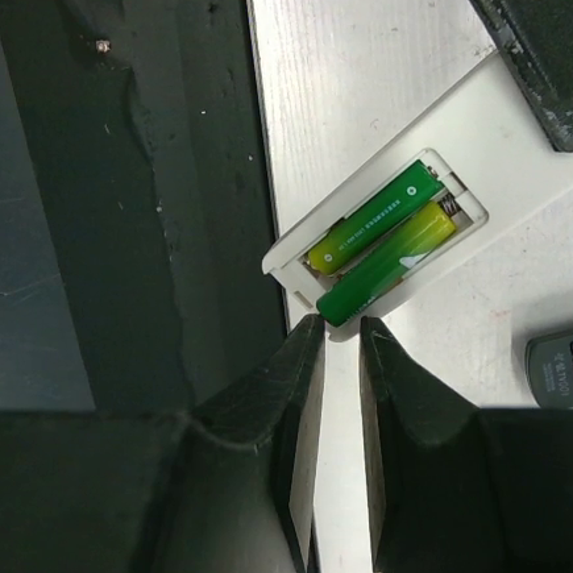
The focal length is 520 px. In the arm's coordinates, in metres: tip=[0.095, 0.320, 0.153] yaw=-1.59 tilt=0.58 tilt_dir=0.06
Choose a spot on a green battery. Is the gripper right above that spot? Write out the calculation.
Green battery: pixel (415, 185)
Spot straight below the gripper: (340, 328)
Error right in the image ≈ 0.019 m
Error up in the image ≈ 0.042 m
Image right, in the arm's axes = (cos(yaw), sin(yaw)) = (cos(-1.59), sin(-1.59)) = (-0.019, -1.000)
Image up, in the arm's axes = (-sin(yaw), cos(yaw)) = (1.000, -0.019)
Move = error right · image right + error up · image up = 0.019 · (-0.019, -1.000) + 0.042 · (1.000, -0.019) = (0.042, -0.020) m
Goal = tip + move = (0.095, 0.320) + (0.042, -0.020) = (0.137, 0.300) m
Length of the move = √(0.042² + (-0.020)²) = 0.047 m
Lined up (within 0.02 m)? 0.047 ≥ 0.02, so no
